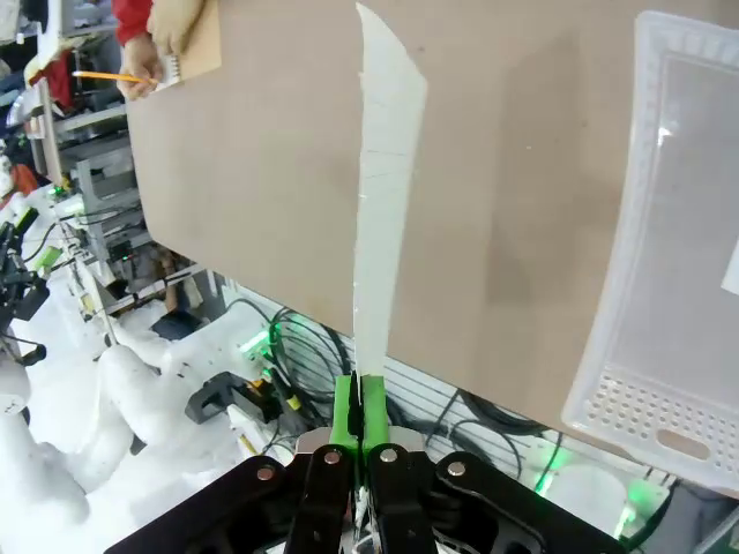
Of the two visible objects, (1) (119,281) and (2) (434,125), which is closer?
(2) (434,125)

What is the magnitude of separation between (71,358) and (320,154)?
3.057 metres

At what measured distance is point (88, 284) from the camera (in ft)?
7.599

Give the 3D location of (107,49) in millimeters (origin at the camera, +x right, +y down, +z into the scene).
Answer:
(-2332, -2119, 2764)

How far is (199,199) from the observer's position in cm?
67.4

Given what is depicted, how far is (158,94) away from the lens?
64.1 centimetres

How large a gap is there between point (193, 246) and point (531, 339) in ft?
2.103

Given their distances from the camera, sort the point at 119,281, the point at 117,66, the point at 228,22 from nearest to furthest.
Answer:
the point at 228,22 → the point at 119,281 → the point at 117,66

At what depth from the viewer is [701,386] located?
266mm

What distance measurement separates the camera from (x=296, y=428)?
1048 mm

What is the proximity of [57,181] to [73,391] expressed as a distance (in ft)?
4.791

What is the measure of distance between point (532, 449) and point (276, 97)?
62.7cm

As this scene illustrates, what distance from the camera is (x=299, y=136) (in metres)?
0.457

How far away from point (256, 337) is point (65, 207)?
189.1 centimetres

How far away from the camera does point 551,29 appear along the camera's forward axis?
0.246 metres

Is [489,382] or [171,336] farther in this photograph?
[171,336]

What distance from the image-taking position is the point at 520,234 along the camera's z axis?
33.7 centimetres

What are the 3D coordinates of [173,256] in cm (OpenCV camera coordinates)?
(-139.9, -21.9, 275.6)

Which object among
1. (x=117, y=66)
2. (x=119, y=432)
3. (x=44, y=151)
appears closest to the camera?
(x=119, y=432)

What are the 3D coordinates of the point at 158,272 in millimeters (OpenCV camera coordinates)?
(-1503, -104, 2719)

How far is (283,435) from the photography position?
112.7 centimetres

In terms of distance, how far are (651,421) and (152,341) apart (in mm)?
3403

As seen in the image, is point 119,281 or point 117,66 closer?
point 119,281
